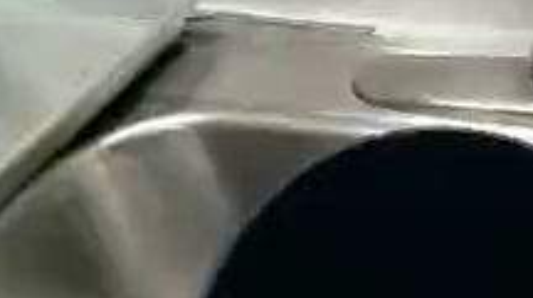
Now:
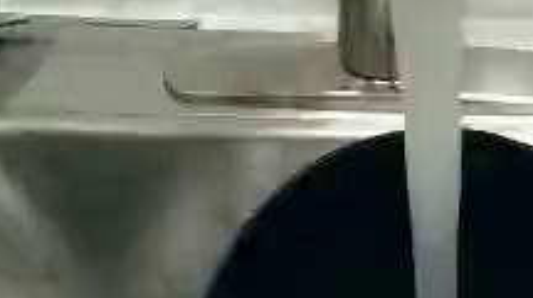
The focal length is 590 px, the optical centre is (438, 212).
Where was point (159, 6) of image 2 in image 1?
[338, 10]
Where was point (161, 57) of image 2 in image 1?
[349, 61]
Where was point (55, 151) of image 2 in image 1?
[250, 145]
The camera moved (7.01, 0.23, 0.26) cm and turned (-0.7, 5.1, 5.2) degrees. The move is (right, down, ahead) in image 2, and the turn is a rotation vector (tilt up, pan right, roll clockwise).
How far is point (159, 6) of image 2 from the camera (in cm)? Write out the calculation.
Same point in image 1: (338, 10)
Lens distortion: small
With the camera's turn undone = (338, 10) rotated by (0.7, -5.1, -5.2) degrees = (264, 10)
Disparity in x = 264 - 159 = 105 px
Pixels from centre = 264 - 438 = -174 px
Depth = (focal length * move right - pixels from centre * move ahead) / disparity = (590 * 7.01 - (-174) * 0.26) / 105 = (4135.9 - (-45.24)) / 105 = 4181.14 / 105 = 39.8 cm
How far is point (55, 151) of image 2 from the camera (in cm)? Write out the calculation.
Same point in image 1: (250, 145)
Lens distortion: small
With the camera's turn undone = (250, 145) rotated by (0.7, -5.1, -5.2) degrees = (184, 156)
Disparity in x = 184 - 55 = 129 px
Pixels from centre = 184 - 438 = -254 px
Depth = (focal length * move right - pixels from centre * move ahead) / disparity = (590 * 7.01 - (-254) * 0.26) / 129 = (4135.9 - (-66.04)) / 129 = 4201.94 / 129 = 32.6 cm
